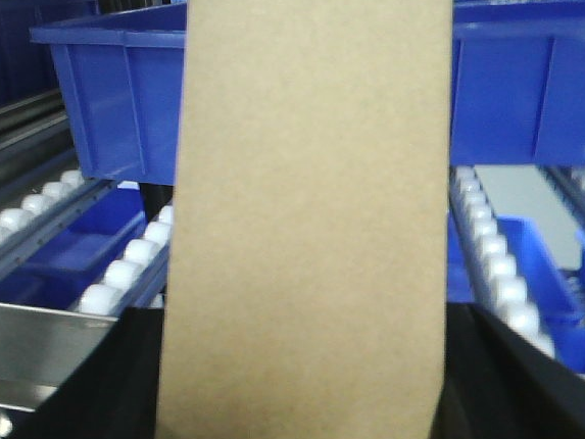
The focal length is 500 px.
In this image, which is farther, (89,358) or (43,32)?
(43,32)

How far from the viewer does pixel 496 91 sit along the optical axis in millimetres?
559

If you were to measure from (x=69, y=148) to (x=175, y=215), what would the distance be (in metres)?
0.720

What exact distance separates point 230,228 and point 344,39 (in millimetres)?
37

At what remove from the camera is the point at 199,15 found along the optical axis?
0.286ft

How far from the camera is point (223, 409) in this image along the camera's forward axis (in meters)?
0.085

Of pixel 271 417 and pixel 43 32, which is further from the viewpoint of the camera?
pixel 43 32

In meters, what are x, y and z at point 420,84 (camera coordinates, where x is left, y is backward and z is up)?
(-0.021, -0.085, 0.023)

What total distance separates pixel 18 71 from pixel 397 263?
941 mm

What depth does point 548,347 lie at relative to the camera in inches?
14.08

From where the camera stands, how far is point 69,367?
355mm

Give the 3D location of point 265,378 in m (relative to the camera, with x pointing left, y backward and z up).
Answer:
(0.004, -0.085, -0.026)

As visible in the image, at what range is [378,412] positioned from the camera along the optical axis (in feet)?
0.286

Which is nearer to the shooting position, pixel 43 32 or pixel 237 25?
pixel 237 25

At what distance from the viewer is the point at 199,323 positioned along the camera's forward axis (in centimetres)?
8.6

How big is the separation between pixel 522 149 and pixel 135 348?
1.916 feet

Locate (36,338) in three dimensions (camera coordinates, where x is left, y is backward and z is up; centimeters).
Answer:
(17.7, -35.7, -8.2)

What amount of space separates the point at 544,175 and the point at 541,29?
10.49 inches

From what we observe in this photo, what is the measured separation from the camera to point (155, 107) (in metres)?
0.555

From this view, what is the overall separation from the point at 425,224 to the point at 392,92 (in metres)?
0.023

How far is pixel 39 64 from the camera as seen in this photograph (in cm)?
89.7
